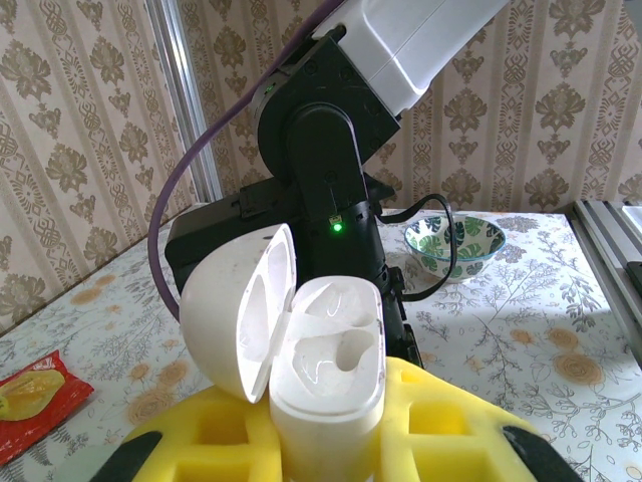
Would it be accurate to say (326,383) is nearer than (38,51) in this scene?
Yes

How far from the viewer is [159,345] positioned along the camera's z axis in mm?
446

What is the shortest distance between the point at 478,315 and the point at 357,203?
0.965ft

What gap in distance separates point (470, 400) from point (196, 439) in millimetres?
48

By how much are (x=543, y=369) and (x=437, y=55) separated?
1.004 feet

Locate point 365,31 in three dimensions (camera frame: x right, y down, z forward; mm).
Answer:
(19, -98, 182)

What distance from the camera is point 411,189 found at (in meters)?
0.744

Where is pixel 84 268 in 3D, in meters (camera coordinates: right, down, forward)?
(-0.381, 0.043, 0.616)

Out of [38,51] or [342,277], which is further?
[38,51]

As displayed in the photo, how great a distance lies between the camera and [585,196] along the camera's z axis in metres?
0.654

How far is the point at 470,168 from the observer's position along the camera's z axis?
0.692 meters

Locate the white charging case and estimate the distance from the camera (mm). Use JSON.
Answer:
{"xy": [331, 351], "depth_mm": 74}

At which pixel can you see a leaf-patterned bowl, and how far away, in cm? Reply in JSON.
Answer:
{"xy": [475, 241], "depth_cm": 52.2}

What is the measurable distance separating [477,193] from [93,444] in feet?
2.171

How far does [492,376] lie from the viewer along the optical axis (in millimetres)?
360

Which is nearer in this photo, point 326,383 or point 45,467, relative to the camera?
point 326,383

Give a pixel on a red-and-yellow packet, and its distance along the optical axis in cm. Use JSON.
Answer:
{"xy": [30, 387], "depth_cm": 38.1}

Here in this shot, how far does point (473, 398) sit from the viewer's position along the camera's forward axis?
0.071 metres

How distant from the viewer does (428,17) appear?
0.618 ft

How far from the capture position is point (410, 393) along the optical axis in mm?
72

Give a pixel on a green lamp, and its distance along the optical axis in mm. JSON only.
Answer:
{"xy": [334, 226], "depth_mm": 222}
